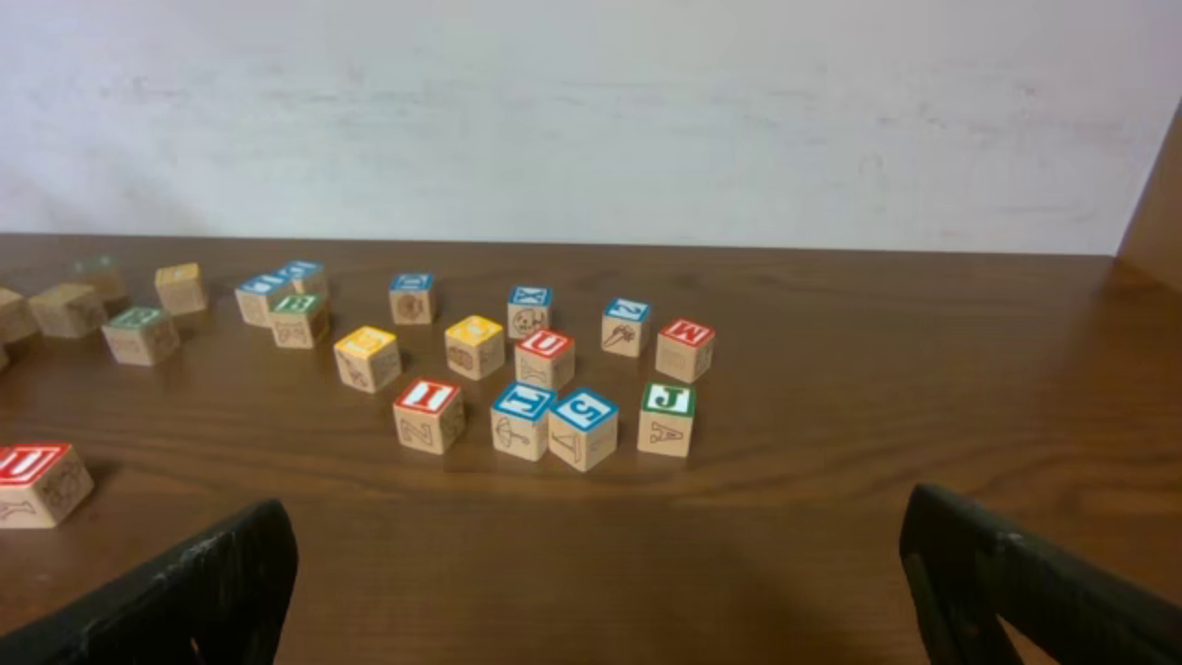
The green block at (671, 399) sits 14 inches from the camera.
